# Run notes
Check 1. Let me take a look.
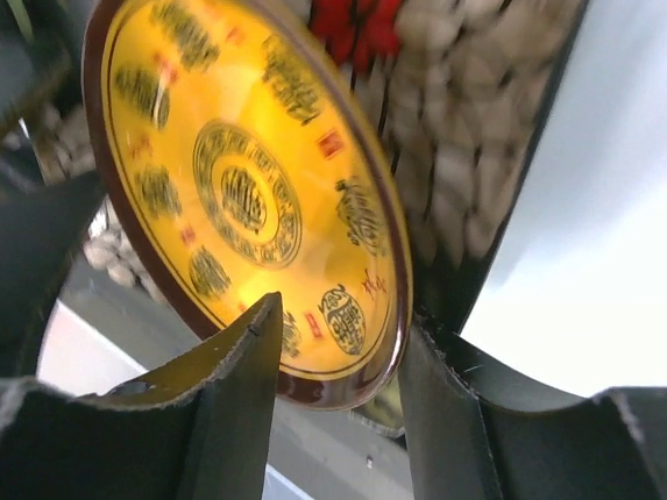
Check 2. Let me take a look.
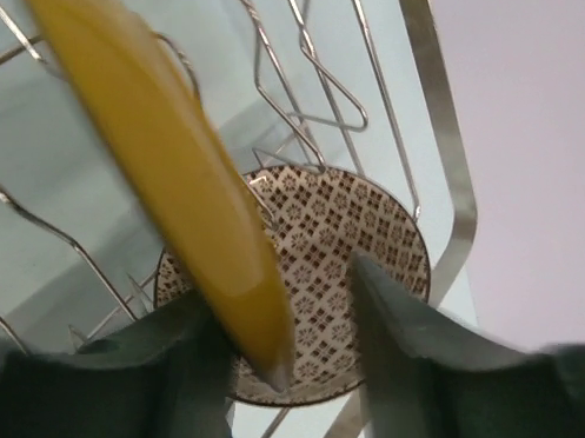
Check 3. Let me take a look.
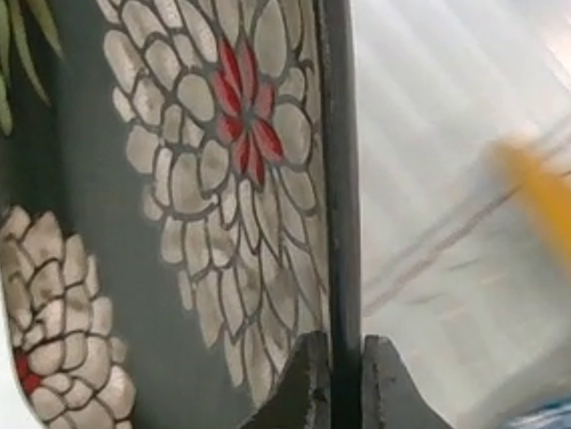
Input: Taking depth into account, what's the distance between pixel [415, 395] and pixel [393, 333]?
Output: Around 33.1 cm, point to point.
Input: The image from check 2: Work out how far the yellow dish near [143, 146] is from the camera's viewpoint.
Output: Around 7.4 cm.
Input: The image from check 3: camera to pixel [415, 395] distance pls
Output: About 10.7 cm.
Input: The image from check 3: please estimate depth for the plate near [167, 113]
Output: The plate near [167, 113] sits about 19.9 cm away.
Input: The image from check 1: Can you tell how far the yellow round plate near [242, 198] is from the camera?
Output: Estimated at 14.8 cm.
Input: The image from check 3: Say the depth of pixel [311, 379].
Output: 11.5 cm.
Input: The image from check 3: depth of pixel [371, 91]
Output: The camera is 46.5 cm from pixel [371, 91].
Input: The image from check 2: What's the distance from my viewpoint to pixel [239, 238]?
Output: Pixel [239, 238] sits about 8.9 cm away.
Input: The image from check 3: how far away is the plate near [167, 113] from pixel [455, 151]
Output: About 29.5 cm, straight-line.
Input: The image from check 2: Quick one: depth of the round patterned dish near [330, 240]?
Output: The round patterned dish near [330, 240] sits about 23.0 cm away.
